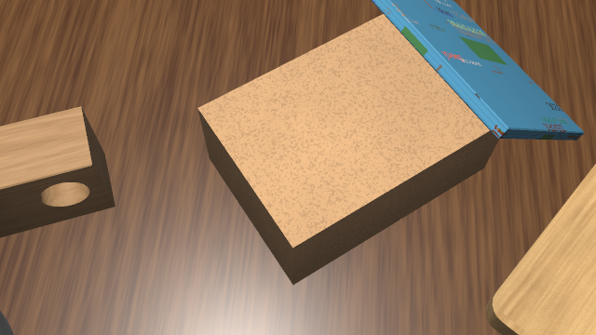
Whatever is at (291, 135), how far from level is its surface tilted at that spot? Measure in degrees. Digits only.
0
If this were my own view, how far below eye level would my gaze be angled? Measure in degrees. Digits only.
61
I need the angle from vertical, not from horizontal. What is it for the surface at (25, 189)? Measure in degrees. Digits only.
0
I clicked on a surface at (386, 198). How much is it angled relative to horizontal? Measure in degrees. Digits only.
90
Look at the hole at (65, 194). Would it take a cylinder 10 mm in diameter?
Yes.
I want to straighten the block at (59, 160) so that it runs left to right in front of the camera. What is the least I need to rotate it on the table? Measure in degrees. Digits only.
17
